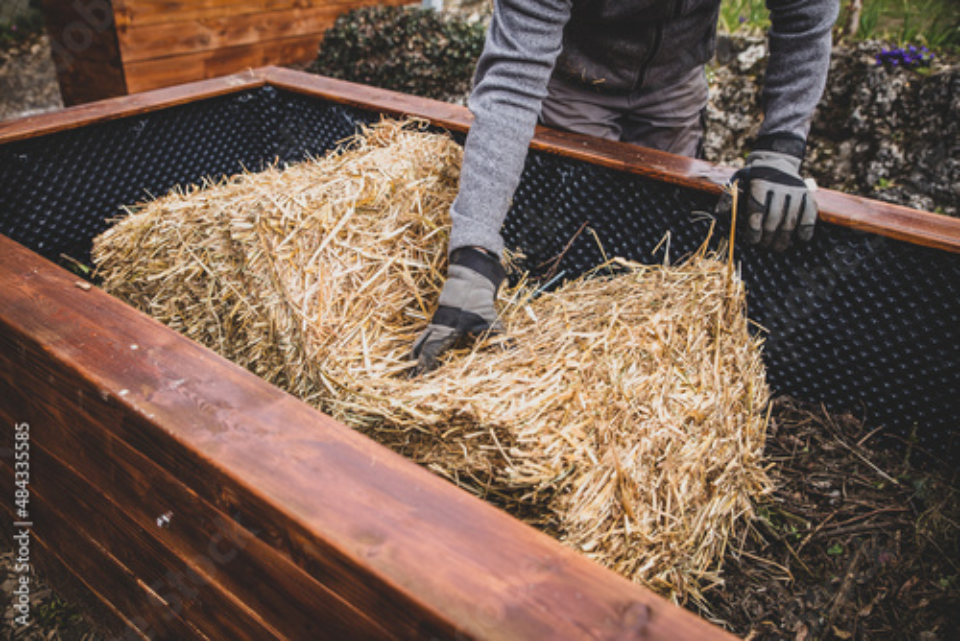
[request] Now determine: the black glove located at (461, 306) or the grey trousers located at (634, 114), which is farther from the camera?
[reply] the grey trousers
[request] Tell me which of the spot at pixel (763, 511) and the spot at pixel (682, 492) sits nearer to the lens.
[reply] the spot at pixel (682, 492)
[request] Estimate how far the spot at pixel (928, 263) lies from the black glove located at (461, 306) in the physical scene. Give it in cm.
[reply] ~70.8 cm
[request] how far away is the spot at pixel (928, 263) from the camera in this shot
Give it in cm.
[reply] ~112.1 cm
